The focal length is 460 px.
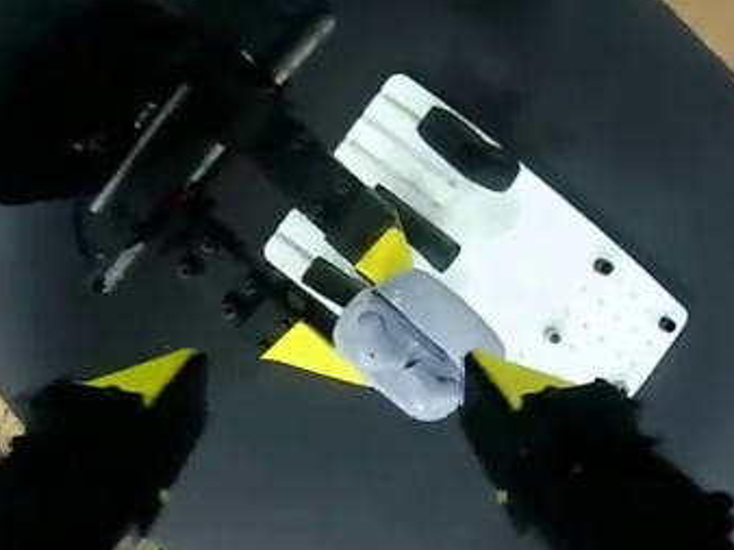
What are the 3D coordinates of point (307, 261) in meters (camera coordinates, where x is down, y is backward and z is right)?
(-0.009, -0.312, -0.041)

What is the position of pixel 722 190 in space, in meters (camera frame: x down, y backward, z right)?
(-0.053, -0.289, 0.292)

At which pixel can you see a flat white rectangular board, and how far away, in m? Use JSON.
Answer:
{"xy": [552, 261], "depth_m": 0.302}

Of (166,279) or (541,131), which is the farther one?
(166,279)

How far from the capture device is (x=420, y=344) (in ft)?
0.445

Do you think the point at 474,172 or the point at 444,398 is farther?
the point at 474,172

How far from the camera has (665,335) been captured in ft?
1.003

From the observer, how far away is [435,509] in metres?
0.348

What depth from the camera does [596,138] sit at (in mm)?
292

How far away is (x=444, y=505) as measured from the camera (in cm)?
34.7

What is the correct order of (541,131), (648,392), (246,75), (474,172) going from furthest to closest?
(648,392), (541,131), (474,172), (246,75)

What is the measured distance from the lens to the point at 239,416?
34.2cm

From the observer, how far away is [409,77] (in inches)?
11.58

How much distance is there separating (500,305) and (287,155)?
0.213m

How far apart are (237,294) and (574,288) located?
244 mm

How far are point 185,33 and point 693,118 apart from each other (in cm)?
36.1

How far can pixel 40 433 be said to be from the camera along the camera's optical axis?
66mm

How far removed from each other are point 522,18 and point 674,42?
0.137 metres
